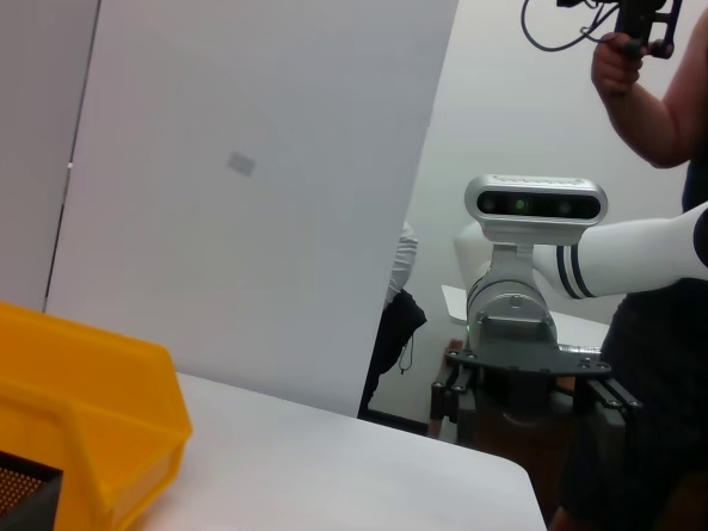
The point at (166, 109) — depth? Roughly is fine.

Estimated at 860 millimetres.

Looking at this photo, what's the depth of the point at (277, 59)? Roughly is fine.

About 845 millimetres.

Give the depth of the point at (645, 197) relative to the camera. Roughly is fine.

Estimated at 2688 millimetres.

Depth estimate for the point at (236, 238), please. Roughly is fine.

881 millimetres or so.

Tell me how far into the scene the point at (369, 56) sits, measured from the camera. Roughly is fine.

The depth is 841 millimetres.

Estimate the camera's range to the point at (475, 166). Roughly is fine.

About 2725 millimetres from the camera.

The point at (343, 454) — depth? Roughly is fine.

Approximately 762 millimetres.

